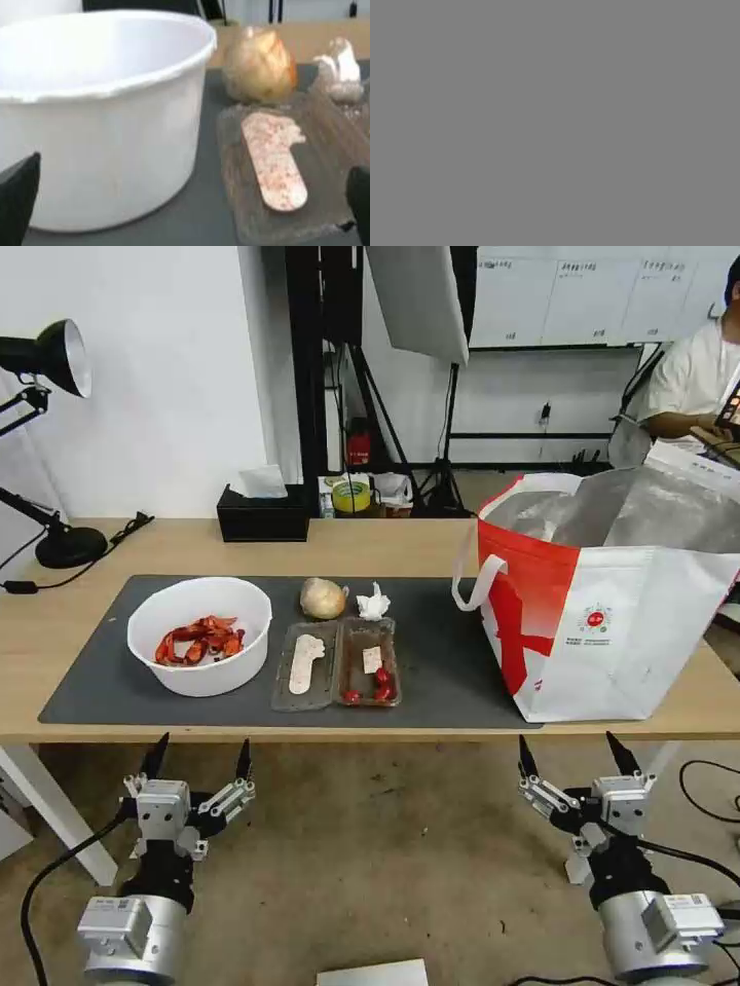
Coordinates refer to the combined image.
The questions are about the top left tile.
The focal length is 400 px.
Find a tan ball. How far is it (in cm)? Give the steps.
Position in the image: (258, 64)
Endpoints: (222, 65), (296, 65)
Size in the image = 296 - 222 = 74 px
True size ≈ 8.7 cm
Distance = focal length · true size / size in the image = 400 · 8.7 / 74 = 47.0 cm
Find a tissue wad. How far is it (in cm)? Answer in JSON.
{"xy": [339, 66], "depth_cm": 46.5}
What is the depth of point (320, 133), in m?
0.396
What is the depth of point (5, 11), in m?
0.831
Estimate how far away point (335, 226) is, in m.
0.292
